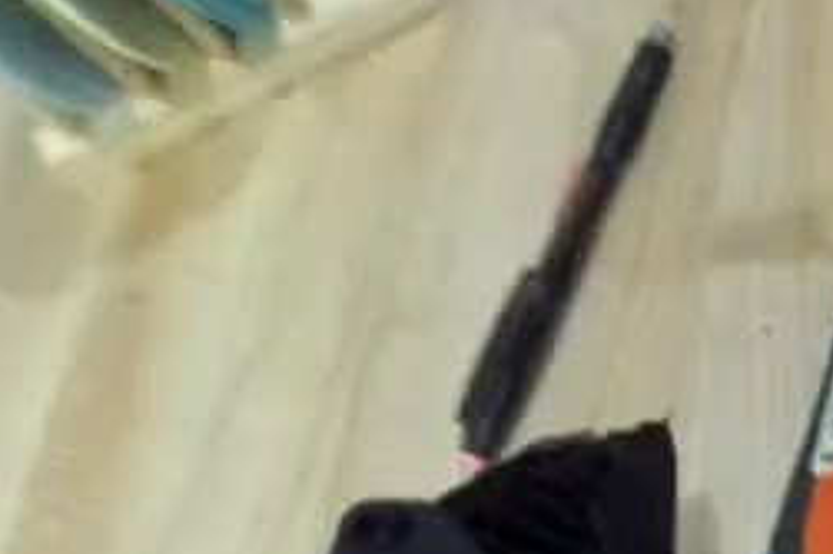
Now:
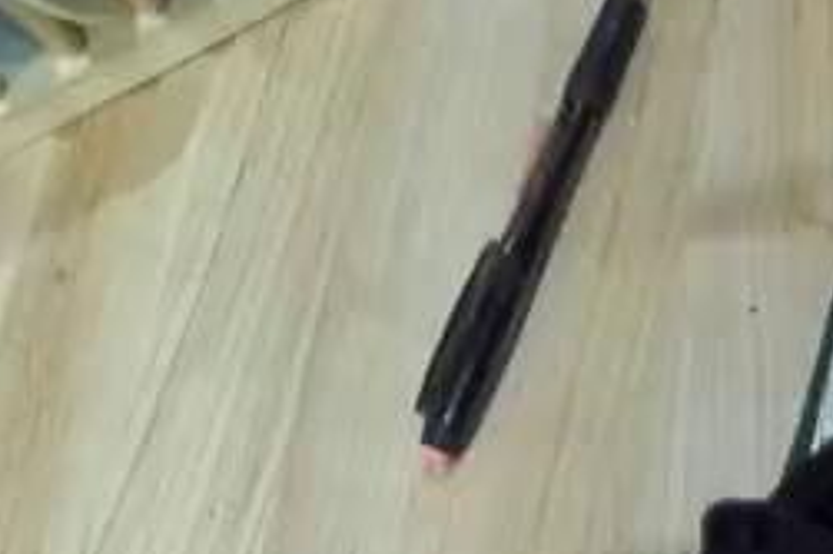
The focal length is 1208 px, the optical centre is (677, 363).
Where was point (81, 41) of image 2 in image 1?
[157, 84]
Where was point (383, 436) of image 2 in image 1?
[425, 443]
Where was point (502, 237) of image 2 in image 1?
[536, 263]
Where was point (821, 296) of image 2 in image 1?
[829, 318]
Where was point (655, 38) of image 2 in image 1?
[681, 85]
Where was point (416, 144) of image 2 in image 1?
[459, 179]
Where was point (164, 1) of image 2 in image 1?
[233, 49]
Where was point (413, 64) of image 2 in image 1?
[458, 107]
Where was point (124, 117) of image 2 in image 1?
[194, 154]
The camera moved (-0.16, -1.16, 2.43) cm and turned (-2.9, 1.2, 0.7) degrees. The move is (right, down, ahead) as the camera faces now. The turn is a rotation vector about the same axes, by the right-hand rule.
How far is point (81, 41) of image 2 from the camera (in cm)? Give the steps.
Match in image 1: (157, 84)
Lens distortion: small
Corrected for the turn = (157, 84) rotated by (2.9, -1.2, -0.7) degrees = (116, 23)
Shift in x = 116 - 81 = 35 px
Pixels from centre = 116 - 677 = -561 px
Depth = (focal length · move right - pixels from centre · move ahead) / shift = (1208 · (-0.16) - (-561) · 2.43) / 35 = (-193.28 - (-1363.23)) / 35 = 1169.95 / 35 = 33.4 cm
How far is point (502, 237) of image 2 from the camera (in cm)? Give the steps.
Match in image 1: (536, 263)
Lens distortion: small
Corrected for the turn = (536, 263) rotated by (2.9, -1.2, -0.7) degrees = (508, 203)
Shift in y = 203 - 237 = -34 px
Pixels from centre = 203 - 363 = -160 px
Depth = (focal length · move down - pixels from centre · move ahead) / shift = (1208 · (-1.16) - (-160) · 2.43) / (-34) = (-1401.28 - (-388.8)) / (-34) = -1012.48 / (-34) = 29.8 cm
